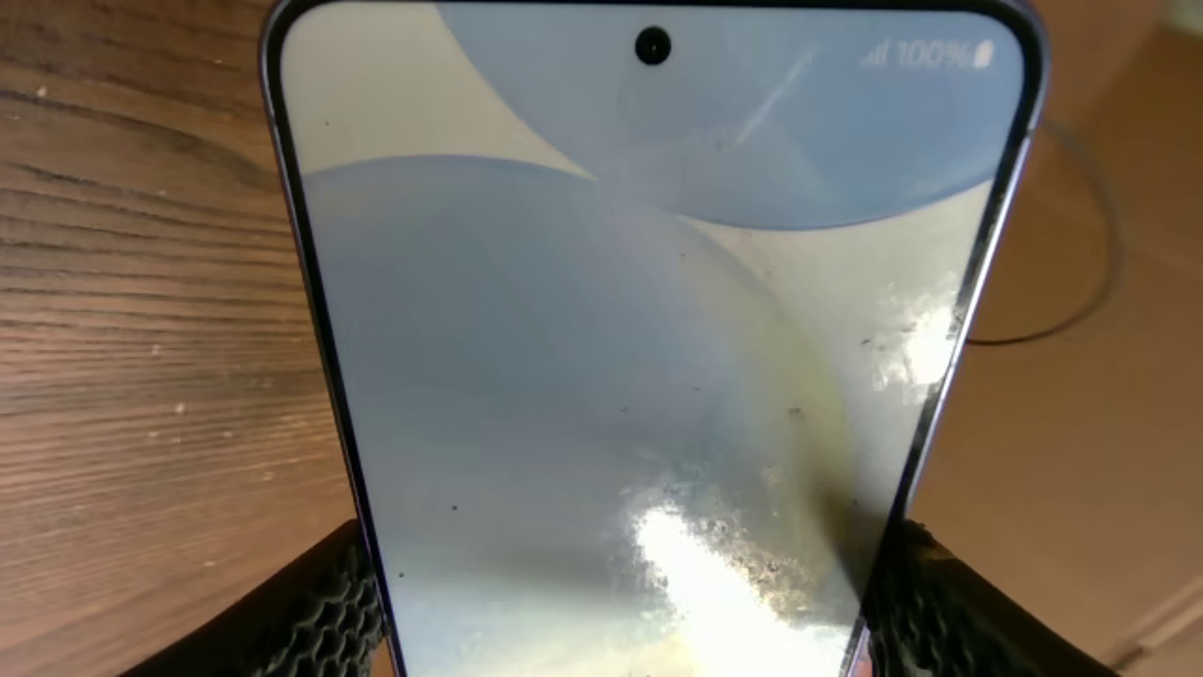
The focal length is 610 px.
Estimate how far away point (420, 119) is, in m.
0.066
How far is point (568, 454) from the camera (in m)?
0.084
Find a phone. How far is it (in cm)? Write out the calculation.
Pixel: (649, 205)
Edge pixels: (320, 338), (961, 338)
Size in the image = 961 - 320 = 641 px
Physical size: about 7.9 cm
Depth = focal length * physical size / size in the image = 610 * 7.9 / 641 = 7.5 cm
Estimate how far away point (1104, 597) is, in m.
0.746
